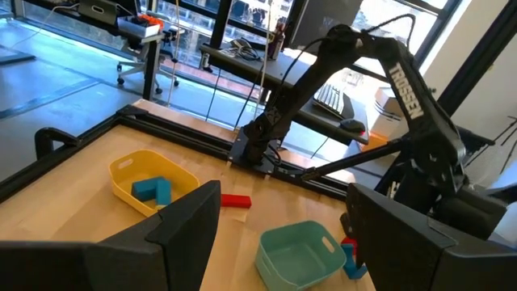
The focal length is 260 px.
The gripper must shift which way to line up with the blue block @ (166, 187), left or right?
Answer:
left
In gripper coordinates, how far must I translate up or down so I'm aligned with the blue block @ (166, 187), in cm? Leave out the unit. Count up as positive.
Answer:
-18.3
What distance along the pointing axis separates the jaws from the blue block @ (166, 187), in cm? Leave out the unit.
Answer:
34.2
